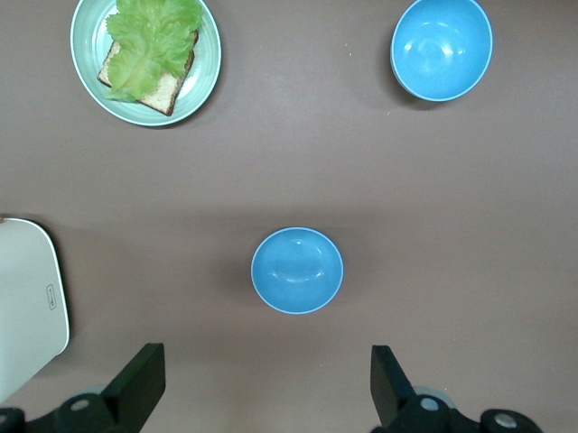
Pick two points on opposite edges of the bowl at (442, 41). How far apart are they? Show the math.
Physical size: about 12.9 cm
Edges: (390, 50), (491, 50)
Size in the image = 491 - 390 = 101 px
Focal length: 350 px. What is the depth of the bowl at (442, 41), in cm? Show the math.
Depth = focal length * physical size / size in the image = 350 * 12.9 / 101 = 44.7 cm
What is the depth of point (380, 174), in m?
0.53
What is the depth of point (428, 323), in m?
0.59
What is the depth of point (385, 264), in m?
0.57
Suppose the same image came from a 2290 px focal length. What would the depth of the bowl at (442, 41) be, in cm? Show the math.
Depth = focal length * physical size / size in the image = 2290 * 12.9 / 101 = 292.5 cm
